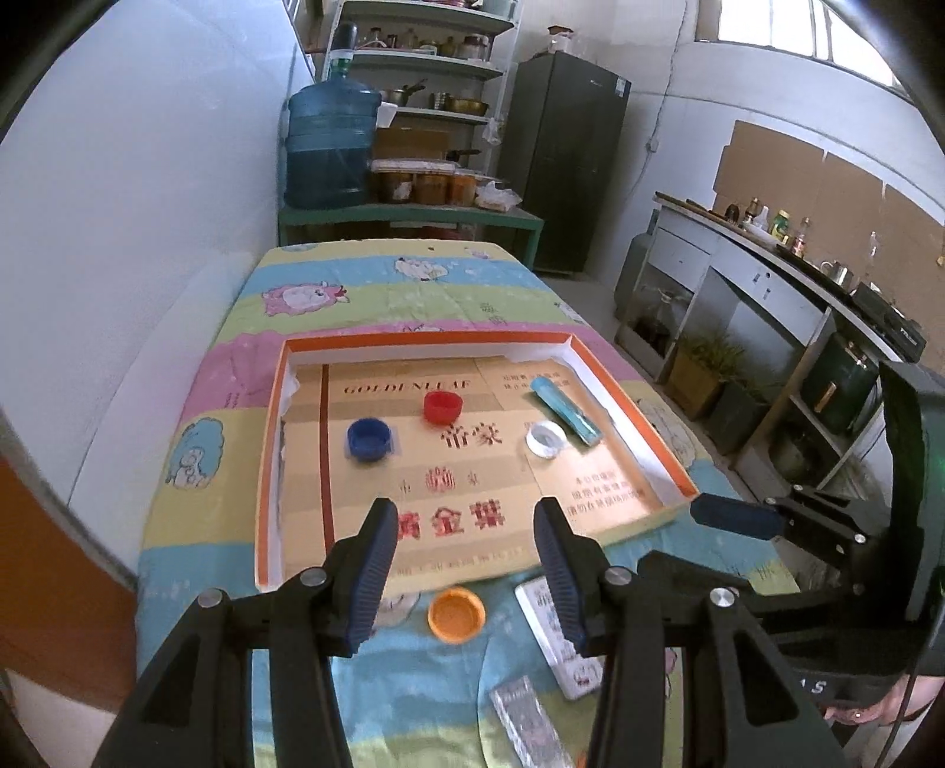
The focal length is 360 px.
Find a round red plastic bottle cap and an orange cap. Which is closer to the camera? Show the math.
Round red plastic bottle cap: at (441, 406), depth ≈ 29.3 cm
Orange cap: at (454, 614), depth ≈ 17.5 cm
Compare the depths: 17.5 < 29.3
Closer: orange cap
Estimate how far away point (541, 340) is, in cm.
37.8
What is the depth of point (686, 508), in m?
0.24
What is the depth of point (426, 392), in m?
0.32
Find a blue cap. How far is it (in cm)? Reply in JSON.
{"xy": [369, 436], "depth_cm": 25.0}
